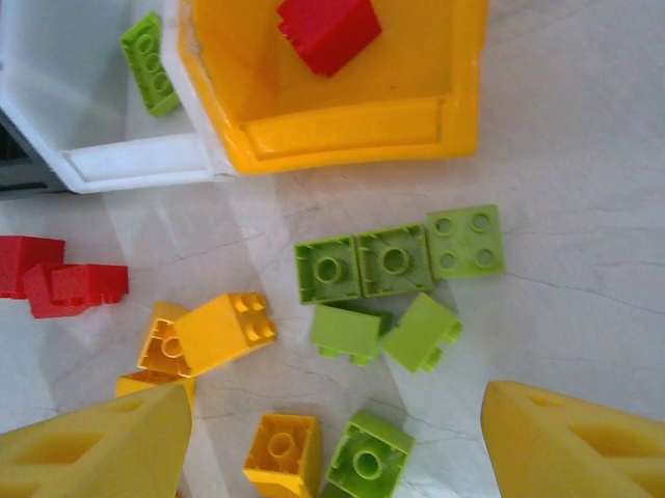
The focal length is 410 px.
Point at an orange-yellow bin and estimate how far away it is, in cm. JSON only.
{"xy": [402, 103], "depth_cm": 17.3}
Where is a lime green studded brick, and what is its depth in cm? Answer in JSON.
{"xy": [462, 236], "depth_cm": 18.4}
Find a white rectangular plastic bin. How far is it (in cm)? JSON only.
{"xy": [70, 95], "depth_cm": 24.5}
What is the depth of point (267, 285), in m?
0.239
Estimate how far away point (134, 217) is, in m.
0.278
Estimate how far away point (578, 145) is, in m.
0.189
